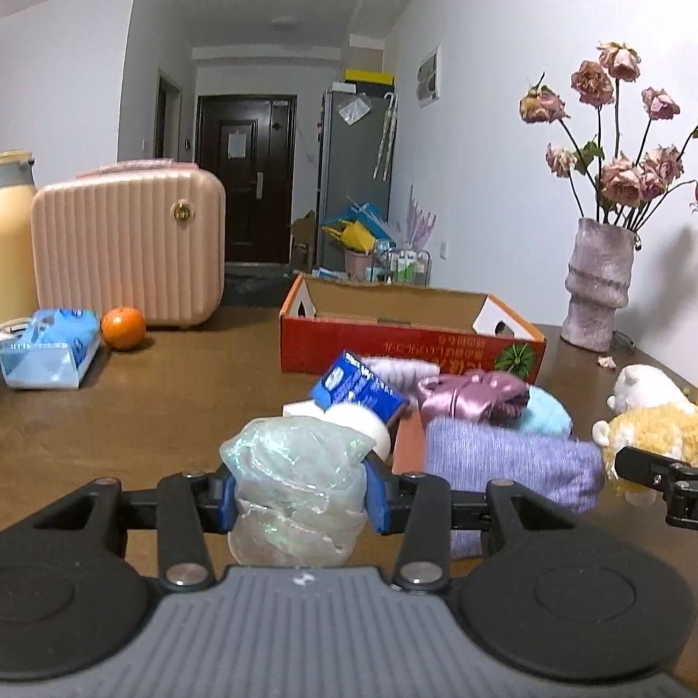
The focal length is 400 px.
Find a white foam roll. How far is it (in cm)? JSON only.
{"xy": [356, 413], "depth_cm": 29.0}
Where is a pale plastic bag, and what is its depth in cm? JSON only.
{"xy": [300, 475], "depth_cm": 11.7}
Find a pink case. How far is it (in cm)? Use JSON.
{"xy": [112, 236], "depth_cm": 51.8}
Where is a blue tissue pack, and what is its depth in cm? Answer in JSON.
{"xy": [348, 381], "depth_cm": 35.5}
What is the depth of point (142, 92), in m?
2.457
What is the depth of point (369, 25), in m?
2.639
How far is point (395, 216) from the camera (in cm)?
284.5
